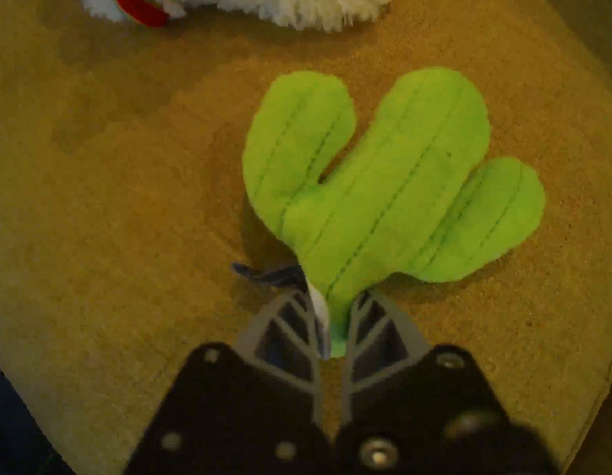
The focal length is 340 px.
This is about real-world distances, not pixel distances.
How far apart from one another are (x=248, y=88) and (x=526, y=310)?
6.04 inches

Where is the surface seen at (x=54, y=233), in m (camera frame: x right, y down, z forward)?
(-0.105, 0.000, 0.133)

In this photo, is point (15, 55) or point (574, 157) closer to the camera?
point (574, 157)

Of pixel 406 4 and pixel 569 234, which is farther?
pixel 406 4

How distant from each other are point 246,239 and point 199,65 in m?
0.089

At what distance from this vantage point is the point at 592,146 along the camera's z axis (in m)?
0.143

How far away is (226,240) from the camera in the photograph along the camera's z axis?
131 mm

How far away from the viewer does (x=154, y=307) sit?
0.128m

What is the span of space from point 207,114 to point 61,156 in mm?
70

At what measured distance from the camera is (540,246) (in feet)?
0.430

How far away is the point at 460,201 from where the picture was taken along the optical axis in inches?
4.07

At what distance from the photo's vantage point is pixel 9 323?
12.6 centimetres

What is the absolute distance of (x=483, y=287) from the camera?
5.01 inches

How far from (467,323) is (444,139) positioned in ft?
0.240

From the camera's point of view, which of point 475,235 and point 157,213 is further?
point 157,213

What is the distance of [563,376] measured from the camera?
4.97 inches

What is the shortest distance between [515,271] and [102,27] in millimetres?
239

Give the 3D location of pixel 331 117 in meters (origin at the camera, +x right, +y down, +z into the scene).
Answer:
(0.007, -0.036, 0.098)

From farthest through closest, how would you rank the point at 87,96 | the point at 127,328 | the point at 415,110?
1. the point at 87,96
2. the point at 127,328
3. the point at 415,110

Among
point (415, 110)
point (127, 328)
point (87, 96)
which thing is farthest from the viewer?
point (87, 96)

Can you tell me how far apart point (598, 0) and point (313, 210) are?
0.848 feet

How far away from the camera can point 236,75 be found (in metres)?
0.147

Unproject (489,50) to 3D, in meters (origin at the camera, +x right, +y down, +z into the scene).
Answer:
(0.096, -0.096, 0.150)
